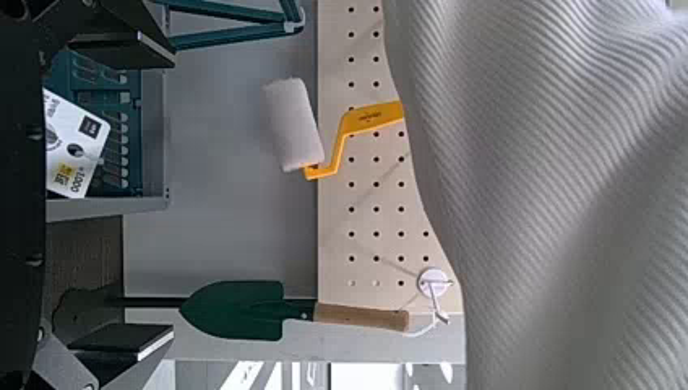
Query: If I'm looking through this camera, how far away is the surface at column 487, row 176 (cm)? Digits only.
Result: 9.4
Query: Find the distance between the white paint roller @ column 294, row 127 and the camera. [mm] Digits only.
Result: 319
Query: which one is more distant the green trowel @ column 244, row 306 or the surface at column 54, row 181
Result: green trowel @ column 244, row 306
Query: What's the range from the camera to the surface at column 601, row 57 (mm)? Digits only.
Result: 86
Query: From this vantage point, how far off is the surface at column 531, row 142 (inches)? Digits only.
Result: 3.5
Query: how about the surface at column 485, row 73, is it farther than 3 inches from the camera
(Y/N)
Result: Y
